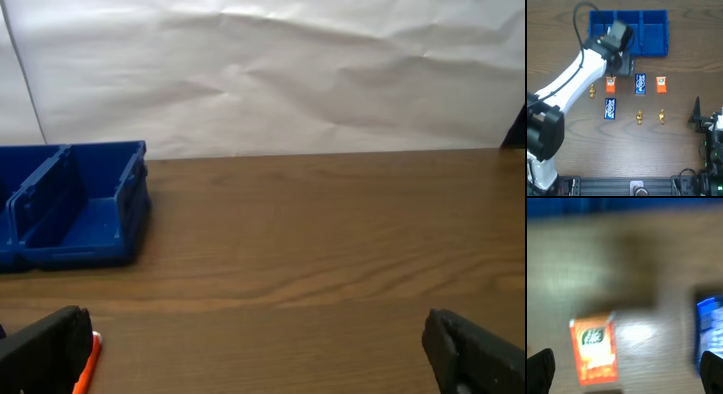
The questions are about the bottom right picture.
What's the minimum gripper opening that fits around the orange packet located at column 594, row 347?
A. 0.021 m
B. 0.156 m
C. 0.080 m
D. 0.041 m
D
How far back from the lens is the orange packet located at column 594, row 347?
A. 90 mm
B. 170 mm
B
